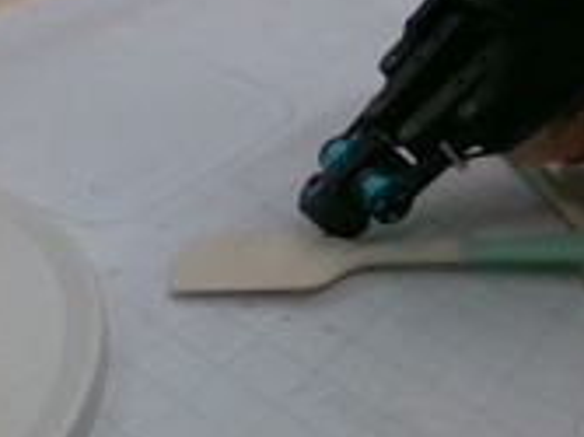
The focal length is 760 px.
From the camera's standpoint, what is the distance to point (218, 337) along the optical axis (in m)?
0.254

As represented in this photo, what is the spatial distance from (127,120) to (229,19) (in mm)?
135

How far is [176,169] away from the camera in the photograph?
0.335m

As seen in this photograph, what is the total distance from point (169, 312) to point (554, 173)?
0.616 feet

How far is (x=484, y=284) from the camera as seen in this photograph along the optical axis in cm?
28.7

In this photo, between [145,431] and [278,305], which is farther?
[278,305]

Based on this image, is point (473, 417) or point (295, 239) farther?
point (295, 239)

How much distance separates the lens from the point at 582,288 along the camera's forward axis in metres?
0.290

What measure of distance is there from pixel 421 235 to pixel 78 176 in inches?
5.79

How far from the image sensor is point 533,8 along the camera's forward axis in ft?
0.875

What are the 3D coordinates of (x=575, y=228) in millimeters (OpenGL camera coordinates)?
(110, -5, -316)

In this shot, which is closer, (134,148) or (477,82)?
(477,82)

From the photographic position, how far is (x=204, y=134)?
0.362 m

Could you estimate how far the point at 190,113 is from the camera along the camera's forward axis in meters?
0.376

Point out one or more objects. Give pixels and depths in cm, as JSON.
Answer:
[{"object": "spatula", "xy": [292, 260], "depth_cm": 29.0}]

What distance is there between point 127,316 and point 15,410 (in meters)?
0.059

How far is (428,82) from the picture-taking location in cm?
30.3

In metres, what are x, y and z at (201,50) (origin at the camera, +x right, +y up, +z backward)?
(-0.053, 0.095, -0.436)
